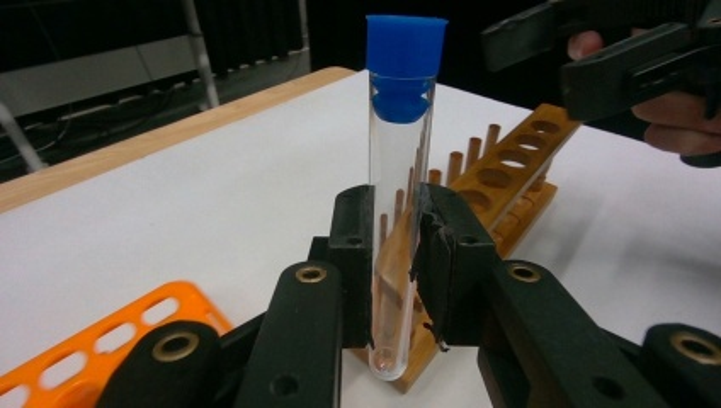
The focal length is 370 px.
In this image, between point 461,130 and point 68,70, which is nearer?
point 461,130

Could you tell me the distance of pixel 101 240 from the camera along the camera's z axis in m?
0.302

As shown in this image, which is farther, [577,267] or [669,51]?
[577,267]

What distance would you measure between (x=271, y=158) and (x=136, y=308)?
0.766ft

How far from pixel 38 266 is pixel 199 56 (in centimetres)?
160.4

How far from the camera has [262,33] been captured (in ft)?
7.687

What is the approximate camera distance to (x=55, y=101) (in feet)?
4.564

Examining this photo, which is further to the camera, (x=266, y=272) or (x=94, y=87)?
(x=94, y=87)

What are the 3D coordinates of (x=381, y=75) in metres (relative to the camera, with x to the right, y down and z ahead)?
(0.004, -0.023, 0.065)

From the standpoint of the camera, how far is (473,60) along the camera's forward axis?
3.399 feet

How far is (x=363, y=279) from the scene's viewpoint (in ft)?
0.257

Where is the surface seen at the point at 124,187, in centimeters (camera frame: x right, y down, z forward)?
(-23.0, -1.7, 35.9)

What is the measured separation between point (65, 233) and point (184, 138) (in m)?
0.197

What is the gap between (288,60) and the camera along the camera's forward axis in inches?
101.54

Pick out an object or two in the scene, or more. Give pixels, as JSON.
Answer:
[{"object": "clear test tube", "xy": [400, 145]}]

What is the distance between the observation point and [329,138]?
1.439ft

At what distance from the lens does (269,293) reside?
0.860ft

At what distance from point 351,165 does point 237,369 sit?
335 millimetres
